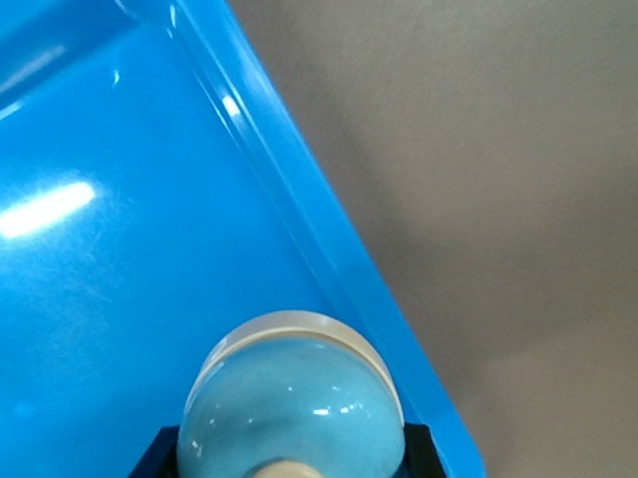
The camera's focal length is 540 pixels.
Query: How far does the camera sit from point column 481, row 171?
Result: Estimated at 217 millimeters.
Query: How far does the camera sit from point column 67, row 199?
Result: Estimated at 219 millimeters.
Query: How far does the camera sit from point column 396, row 282?
Result: Estimated at 225 millimeters.
Query: How far does the camera sit from point column 527, row 278?
Result: Estimated at 224 millimeters.
Query: How far does the camera sit from point column 256, row 178?
Result: Estimated at 216 millimeters.
Query: How far does the camera sit from point column 432, row 116?
Result: Estimated at 213 millimeters.
Query: In this picture, how far from the camera is point column 484, row 267?
Result: That's 224 millimeters.
